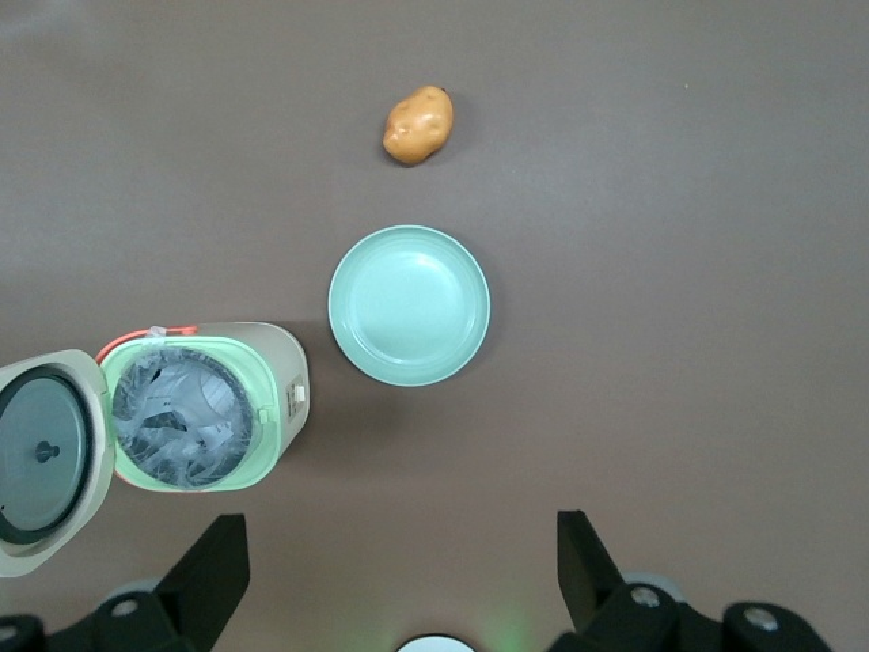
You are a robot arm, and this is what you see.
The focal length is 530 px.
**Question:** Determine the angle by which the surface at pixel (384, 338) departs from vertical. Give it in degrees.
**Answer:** Approx. 89°.

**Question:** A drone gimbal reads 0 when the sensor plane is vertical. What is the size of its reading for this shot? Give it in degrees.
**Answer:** Approx. 81°.

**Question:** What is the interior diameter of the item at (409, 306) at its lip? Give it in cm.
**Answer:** Approx. 18.3 centimetres.

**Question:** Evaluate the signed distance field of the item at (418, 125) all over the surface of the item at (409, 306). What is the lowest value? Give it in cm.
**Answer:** Approx. 7.2 centimetres.

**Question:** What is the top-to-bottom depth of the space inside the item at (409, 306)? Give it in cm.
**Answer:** Approx. 1.6 centimetres.

